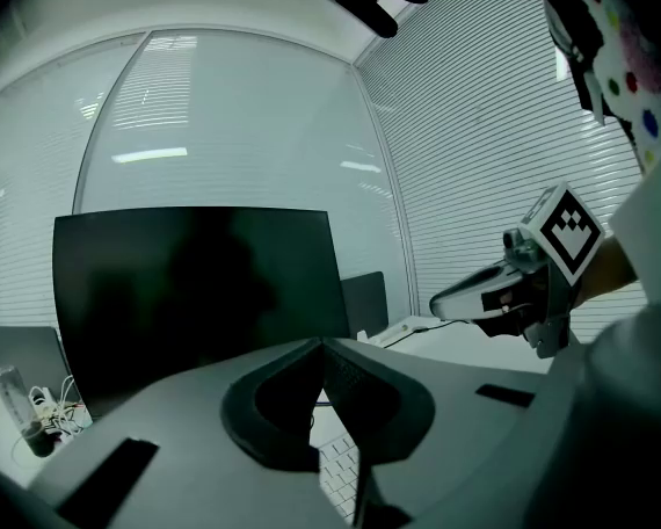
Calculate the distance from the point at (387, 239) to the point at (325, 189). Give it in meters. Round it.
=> Around 0.38 meters.
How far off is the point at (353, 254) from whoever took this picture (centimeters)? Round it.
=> Around 70 centimeters.
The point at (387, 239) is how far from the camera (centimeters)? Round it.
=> Around 81 centimeters.
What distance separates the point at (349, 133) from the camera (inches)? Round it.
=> Around 29 inches.
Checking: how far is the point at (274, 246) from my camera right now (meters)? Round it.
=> Around 0.38 meters.
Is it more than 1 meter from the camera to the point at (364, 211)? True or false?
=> False.
